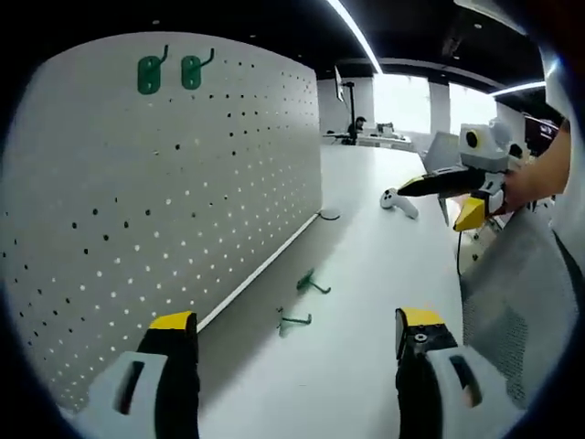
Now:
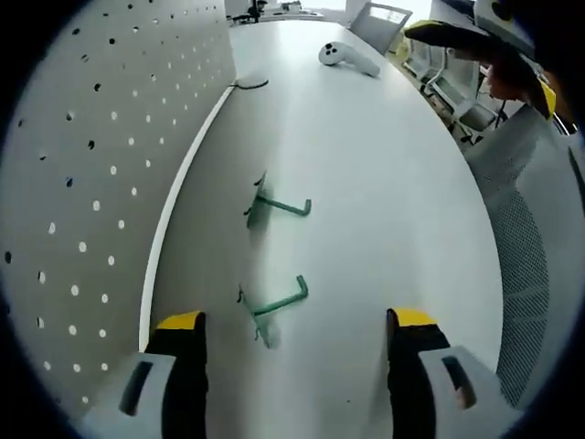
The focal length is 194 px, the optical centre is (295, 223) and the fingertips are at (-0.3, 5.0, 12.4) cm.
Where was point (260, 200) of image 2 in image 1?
[307, 281]
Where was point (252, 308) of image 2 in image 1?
[283, 316]
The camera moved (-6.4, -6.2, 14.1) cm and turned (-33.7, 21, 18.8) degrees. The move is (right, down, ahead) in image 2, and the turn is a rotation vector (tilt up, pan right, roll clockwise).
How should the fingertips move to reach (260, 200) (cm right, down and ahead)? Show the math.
Match in image 1: (307, 281)
Lens distortion: small
With the camera's turn undone = (307, 281) rotated by (33.7, -21, -18.8) degrees = (232, 170)
Shift in y = 170 - 200 = -30 px
Pixels from centre = 170 - 223 = -53 px
Depth = (focal length * move down - pixels from centre * move ahead) / shift = (194 * (-6.2) - (-53) * 14.1) / (-30) = (-1202.8 - (-747.3)) / (-30) = -455.5 / (-30) = 15.2 cm
Right of the camera = (x - centre x) * depth / focal length = (260 - 295) * 15.2 / 194 = -2.7 cm
Down from the camera = (y - centre y) * depth / focal length = (200 - 223) * 15.2 / 194 = -1.8 cm
From the fingertips = (right, down, depth) - fingertips = (-2.7, -1.8, 15.2) - (-0.3, 5.0, 12.4) = (-2.4, -6.8, 2.8) cm
Between the fingers? no
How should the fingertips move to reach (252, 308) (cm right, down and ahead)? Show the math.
Match in image 1: (283, 316)
Lens distortion: too large to triangulate
Depth ≈ 11.9 cm
Right of the camera ≈ -2.8 cm
Down from the camera ≈ 5.7 cm
From the fingertips = (right, down, depth) - fingertips = (-2.8, 5.7, 11.9) - (-0.3, 5.0, 12.4) = (-2.5, 0.7, -0.5) cm
Between the fingers? maybe
